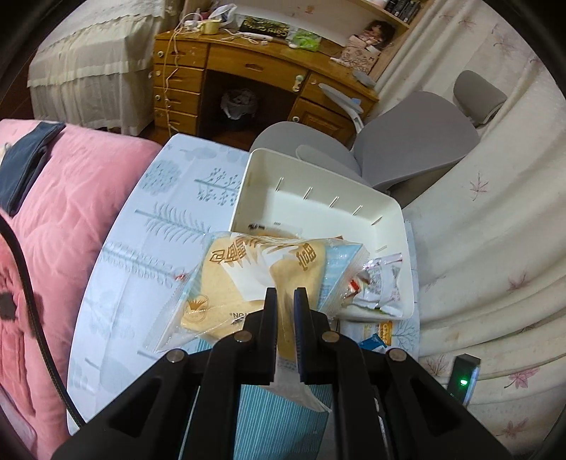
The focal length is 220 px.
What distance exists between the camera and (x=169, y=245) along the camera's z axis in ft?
1.040

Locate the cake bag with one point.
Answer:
(261, 283)

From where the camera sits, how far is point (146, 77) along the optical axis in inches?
32.04

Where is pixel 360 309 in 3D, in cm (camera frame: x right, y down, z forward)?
(14.2, 12.6, 36.3)

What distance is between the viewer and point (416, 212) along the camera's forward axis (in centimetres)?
52.4

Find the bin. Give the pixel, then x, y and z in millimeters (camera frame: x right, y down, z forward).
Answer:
(389, 209), at (231, -66, 425)

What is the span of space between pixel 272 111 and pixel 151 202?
1.370m

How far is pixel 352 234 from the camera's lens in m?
0.444

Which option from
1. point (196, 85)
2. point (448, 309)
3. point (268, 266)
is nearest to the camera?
point (268, 266)

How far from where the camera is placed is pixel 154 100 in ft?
3.107

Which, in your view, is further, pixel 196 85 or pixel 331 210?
pixel 196 85

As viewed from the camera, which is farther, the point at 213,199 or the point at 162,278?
the point at 213,199

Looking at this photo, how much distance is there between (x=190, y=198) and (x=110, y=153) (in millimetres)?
419

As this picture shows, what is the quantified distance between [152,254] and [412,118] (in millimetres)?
864

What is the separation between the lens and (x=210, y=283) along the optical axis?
145 millimetres

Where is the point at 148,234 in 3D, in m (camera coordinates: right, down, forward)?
(-0.219, -0.009, 0.311)

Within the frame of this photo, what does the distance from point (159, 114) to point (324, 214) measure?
4.113ft

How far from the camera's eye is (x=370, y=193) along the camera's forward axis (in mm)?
401

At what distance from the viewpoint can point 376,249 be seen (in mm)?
447
